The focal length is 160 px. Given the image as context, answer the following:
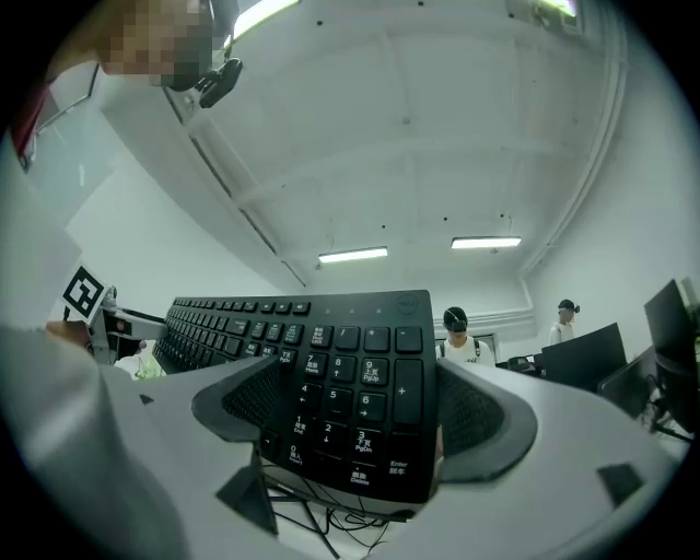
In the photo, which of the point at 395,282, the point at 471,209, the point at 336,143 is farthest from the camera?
the point at 395,282

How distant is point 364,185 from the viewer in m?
2.279

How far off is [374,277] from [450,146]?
3023 millimetres

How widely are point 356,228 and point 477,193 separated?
83.83 inches

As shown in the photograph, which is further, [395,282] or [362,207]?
[395,282]

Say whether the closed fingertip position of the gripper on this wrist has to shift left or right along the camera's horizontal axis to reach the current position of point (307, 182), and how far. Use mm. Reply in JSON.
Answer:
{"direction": "left", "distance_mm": 670}

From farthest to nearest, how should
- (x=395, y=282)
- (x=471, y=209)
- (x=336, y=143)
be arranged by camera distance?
(x=395, y=282) → (x=471, y=209) → (x=336, y=143)

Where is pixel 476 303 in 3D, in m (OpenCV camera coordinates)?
(2.573, 0.519, 2.935)

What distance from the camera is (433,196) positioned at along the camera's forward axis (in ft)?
7.400

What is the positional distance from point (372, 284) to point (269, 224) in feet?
8.677

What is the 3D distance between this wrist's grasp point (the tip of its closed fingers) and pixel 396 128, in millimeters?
2413

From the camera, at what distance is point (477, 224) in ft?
8.145

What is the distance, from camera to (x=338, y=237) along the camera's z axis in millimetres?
3232

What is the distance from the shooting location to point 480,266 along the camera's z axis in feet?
10.469

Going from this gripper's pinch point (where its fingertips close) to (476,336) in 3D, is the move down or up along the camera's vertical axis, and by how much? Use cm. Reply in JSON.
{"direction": "down", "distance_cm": 118.5}

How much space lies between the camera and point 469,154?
1.608 m

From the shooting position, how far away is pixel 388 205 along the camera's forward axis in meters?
2.509

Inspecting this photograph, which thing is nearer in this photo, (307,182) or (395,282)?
(307,182)

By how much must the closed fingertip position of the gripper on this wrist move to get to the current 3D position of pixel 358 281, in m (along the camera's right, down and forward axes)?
(0.164, 0.027, 4.016)

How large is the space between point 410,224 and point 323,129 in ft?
6.589

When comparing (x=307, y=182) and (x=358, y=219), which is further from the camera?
(x=358, y=219)

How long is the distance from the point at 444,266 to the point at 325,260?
2582 mm

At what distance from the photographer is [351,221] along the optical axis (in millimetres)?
2870

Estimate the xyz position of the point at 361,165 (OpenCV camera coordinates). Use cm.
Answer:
(13.2, -156.2, 202.9)

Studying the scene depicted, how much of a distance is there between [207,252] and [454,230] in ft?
13.074

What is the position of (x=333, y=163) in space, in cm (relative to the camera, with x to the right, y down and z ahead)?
(-24.6, -150.0, 189.6)

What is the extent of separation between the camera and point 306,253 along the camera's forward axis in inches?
134.80
